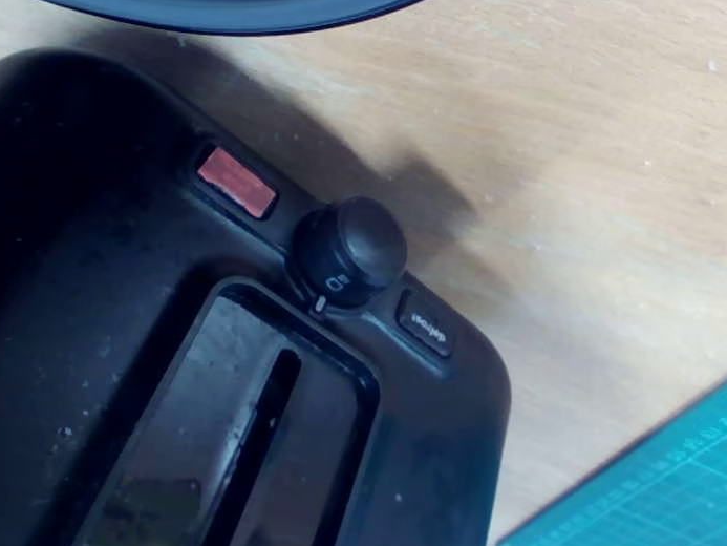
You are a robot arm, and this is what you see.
* **point <497, 29> camera distance:** 252 mm
* **point <247, 7> depth estimate:** 249 mm
* **measured depth of point <428, 40>:** 263 mm
